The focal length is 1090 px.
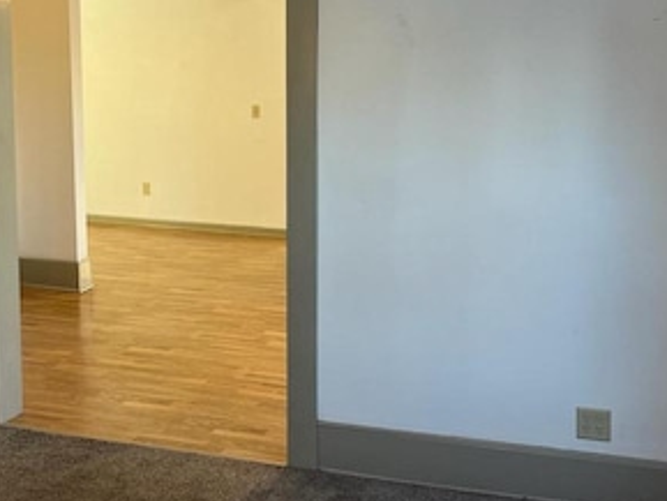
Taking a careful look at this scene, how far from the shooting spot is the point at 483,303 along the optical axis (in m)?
3.85

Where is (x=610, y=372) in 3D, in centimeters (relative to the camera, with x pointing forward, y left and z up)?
(375, -93, -41)

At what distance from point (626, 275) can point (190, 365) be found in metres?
2.55

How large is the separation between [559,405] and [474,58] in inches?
48.3

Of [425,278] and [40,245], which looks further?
[40,245]

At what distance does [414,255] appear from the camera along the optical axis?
3.90 m

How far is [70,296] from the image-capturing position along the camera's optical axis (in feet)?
23.1

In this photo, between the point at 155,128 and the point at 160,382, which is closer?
the point at 160,382

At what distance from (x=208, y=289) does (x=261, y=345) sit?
55.2 inches

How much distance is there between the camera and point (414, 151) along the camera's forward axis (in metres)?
3.83

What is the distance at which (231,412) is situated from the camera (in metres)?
4.82

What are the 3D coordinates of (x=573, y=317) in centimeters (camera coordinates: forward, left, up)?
(375, -81, -22)

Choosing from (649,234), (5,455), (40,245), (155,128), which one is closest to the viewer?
(649,234)

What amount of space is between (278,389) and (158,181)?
183 inches

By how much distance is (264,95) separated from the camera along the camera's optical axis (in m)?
8.89

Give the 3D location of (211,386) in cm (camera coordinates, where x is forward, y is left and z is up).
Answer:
(517, 58, -64)

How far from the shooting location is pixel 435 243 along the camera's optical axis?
3870 millimetres

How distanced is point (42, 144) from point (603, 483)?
4.68 m

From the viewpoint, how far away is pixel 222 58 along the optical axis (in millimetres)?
8978

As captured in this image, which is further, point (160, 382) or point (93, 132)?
point (93, 132)

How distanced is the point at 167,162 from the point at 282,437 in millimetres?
5214

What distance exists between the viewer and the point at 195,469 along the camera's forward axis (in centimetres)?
417

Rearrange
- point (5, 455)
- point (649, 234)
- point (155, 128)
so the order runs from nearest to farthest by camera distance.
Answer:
point (649, 234) → point (5, 455) → point (155, 128)
